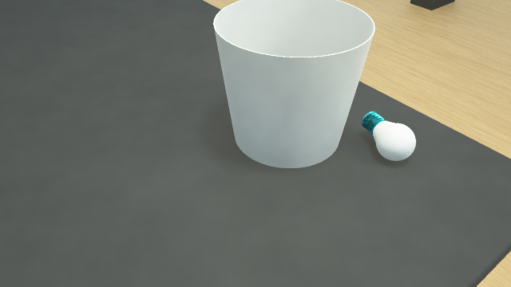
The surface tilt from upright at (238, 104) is 7°.
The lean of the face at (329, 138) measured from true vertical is 7°.
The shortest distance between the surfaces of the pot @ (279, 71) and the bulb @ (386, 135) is 24 millimeters.
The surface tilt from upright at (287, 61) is 6°.
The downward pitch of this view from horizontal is 39°.
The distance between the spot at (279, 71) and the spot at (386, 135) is 176 millimeters.
